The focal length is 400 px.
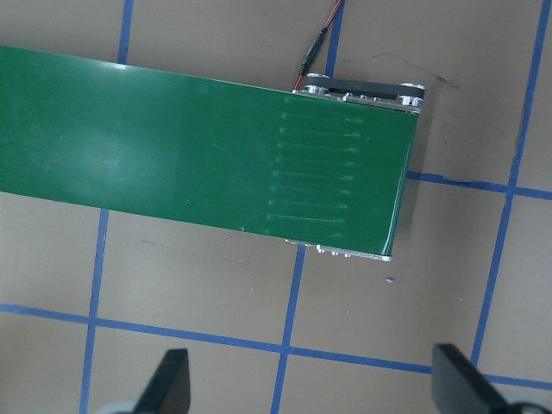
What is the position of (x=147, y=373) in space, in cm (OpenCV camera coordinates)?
(-16.7, 21.3, 50.6)

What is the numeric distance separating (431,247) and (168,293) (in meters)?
0.329

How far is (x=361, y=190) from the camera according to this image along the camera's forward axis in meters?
0.408

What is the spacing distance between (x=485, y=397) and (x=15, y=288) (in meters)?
0.548

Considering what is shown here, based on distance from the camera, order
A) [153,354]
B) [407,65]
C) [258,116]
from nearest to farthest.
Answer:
[258,116] < [407,65] < [153,354]

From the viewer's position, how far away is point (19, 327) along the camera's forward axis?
501 mm

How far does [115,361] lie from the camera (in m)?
0.505

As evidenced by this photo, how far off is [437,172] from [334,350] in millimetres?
254

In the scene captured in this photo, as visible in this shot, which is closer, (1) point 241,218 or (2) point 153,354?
(1) point 241,218

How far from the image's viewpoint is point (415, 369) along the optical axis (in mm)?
504

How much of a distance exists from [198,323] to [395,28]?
1.396 feet

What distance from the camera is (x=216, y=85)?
0.396 m

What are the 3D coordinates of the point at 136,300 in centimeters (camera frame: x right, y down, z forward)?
(-17.8, 11.7, 49.6)

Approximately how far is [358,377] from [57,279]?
0.396 metres

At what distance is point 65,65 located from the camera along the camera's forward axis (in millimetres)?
396

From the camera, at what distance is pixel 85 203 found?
410 mm

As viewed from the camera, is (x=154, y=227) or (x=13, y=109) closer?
(x=13, y=109)

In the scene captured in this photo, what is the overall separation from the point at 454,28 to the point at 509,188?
7.86 inches

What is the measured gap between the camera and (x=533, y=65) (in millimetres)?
465

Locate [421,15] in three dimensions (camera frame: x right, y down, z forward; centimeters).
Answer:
(16.4, -22.0, 46.0)

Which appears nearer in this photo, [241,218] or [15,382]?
[241,218]

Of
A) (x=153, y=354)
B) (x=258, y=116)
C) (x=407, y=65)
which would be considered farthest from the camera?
(x=153, y=354)

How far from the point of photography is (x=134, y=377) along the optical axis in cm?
50.7
